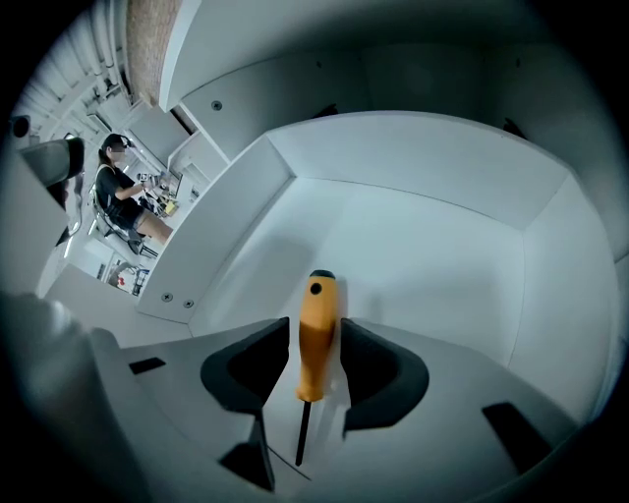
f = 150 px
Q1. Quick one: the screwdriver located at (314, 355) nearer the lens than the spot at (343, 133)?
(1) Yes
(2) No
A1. (1) Yes

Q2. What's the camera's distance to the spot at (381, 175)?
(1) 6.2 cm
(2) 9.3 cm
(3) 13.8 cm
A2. (3) 13.8 cm

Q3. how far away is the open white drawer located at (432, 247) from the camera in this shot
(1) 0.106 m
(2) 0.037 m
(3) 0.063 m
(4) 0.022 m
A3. (1) 0.106 m

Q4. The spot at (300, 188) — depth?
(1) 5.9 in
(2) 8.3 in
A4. (2) 8.3 in

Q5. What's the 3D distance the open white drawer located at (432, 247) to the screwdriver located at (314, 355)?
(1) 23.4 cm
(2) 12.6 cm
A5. (2) 12.6 cm

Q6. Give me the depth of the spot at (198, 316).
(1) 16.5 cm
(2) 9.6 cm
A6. (1) 16.5 cm

